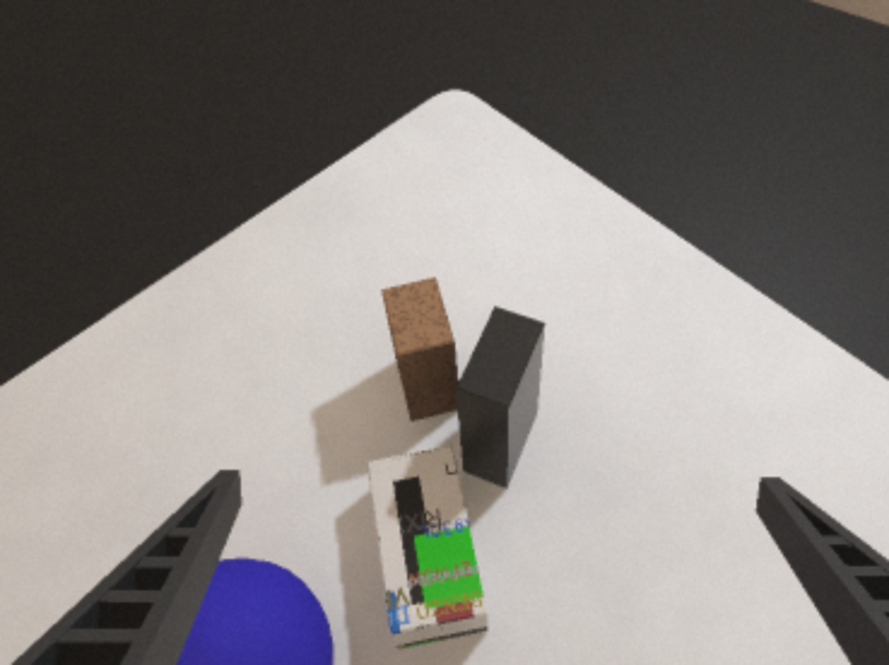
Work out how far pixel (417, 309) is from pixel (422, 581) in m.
0.102

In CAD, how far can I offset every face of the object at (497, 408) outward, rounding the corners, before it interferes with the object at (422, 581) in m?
0.003

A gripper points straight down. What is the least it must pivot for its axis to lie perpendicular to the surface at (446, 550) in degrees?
0

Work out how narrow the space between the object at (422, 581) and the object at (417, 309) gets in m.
0.026

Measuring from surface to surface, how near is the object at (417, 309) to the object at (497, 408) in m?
0.012

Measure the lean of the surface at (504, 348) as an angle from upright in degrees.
90

